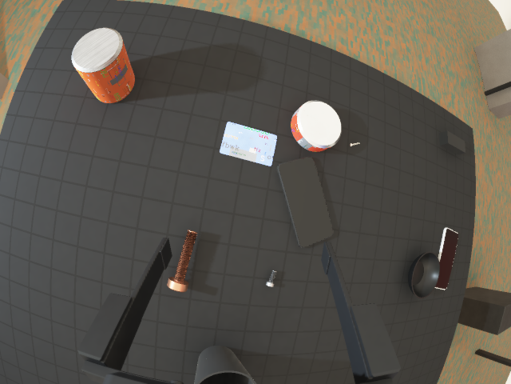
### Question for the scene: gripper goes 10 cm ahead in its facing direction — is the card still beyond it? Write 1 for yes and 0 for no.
1

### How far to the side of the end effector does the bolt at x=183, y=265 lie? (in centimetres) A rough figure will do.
10 left

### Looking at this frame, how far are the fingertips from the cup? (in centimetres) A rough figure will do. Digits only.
24

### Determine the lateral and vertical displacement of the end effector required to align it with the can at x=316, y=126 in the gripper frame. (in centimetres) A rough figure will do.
10 right, 4 up

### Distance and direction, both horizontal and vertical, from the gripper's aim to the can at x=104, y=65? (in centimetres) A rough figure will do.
19 left, 14 up

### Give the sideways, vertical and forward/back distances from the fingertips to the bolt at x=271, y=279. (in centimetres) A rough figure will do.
3 right, 18 down, 17 forward

